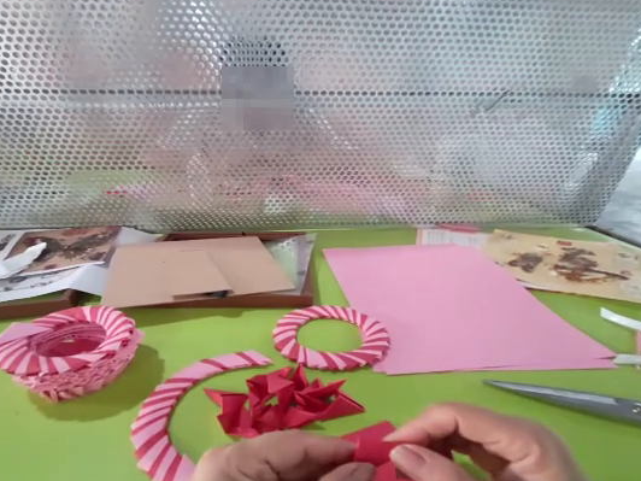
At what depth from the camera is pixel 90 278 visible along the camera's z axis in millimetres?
418

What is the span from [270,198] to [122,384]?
1.893 ft

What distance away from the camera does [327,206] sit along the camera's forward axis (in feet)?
2.59

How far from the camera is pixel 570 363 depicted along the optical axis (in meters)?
0.34

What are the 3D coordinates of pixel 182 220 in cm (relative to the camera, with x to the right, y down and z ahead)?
(-24.2, -4.6, 65.0)

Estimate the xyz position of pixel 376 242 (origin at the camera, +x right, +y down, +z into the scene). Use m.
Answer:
(0.085, 0.005, 0.600)

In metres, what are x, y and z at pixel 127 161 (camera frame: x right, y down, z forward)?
(-0.522, -0.283, 0.997)

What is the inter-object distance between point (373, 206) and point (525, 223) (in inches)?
10.97

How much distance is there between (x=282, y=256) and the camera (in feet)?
1.65

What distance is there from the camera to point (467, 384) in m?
0.31

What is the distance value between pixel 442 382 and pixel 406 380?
28mm

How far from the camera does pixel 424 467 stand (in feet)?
0.54

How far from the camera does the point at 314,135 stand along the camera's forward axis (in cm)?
106.6

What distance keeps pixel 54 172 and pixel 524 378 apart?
41.67 inches

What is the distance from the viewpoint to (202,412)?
0.27 meters

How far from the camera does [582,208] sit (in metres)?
0.70
